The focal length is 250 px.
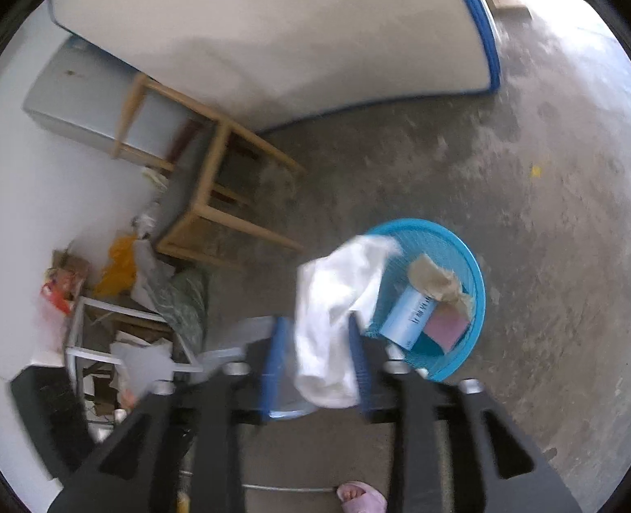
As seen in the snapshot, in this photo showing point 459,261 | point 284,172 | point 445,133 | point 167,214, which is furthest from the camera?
point 284,172

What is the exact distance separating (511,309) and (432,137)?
0.483 meters

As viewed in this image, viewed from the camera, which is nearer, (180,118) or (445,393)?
(445,393)

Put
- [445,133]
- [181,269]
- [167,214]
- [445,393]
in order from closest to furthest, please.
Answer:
[445,393] → [445,133] → [167,214] → [181,269]

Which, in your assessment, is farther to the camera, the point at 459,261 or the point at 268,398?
the point at 459,261

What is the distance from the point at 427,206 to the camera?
55.9cm

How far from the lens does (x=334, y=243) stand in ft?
2.395

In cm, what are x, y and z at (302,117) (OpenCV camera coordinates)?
(-5.5, -62.2, 100.1)

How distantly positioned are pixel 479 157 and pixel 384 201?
28.7cm

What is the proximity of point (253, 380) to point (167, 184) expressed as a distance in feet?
3.113

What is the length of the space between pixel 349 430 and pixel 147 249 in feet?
4.339

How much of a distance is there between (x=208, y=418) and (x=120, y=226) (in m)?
2.222

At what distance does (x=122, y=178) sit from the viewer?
59.72 inches

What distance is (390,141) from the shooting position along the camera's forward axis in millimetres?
682

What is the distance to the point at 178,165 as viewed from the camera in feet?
2.411

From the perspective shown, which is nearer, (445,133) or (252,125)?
(445,133)

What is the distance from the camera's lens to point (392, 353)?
0.306 feet

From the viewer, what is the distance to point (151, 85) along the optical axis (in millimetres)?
469

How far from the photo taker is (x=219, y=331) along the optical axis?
3.440ft

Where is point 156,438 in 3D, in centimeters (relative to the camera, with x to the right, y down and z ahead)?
(-4.5, 5.2, 4.6)

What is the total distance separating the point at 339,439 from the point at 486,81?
3.428 ft

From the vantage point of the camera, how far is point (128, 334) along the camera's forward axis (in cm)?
123.8

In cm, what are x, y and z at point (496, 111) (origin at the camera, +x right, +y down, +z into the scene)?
(48.6, -39.1, 45.7)
